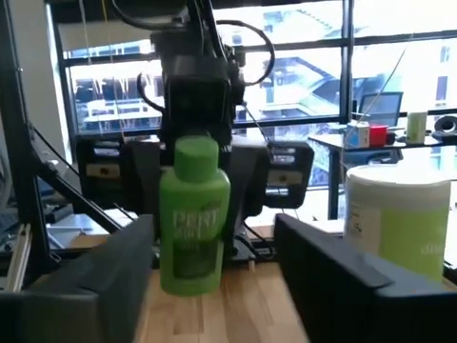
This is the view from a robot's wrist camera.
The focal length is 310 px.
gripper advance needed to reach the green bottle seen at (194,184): 45mm.
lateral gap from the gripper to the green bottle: Left by 8mm.
